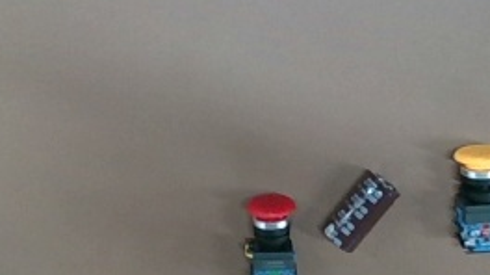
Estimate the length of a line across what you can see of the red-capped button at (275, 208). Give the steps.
Physical size ≈ 3.7 cm
Opposite edges: (247, 208), (296, 208)
Size in the image = 296 − 247 = 49 px
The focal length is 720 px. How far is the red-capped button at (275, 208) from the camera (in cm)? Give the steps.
Depth = focal length × physical size / size in the image = 720 × 3.7 / 49 = 54.4 cm
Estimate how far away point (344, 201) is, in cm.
57.9
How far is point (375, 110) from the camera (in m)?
0.564
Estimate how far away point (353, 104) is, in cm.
56.4
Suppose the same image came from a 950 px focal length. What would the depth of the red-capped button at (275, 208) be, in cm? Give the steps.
Depth = focal length × physical size / size in the image = 950 × 3.7 / 49 = 71.7 cm
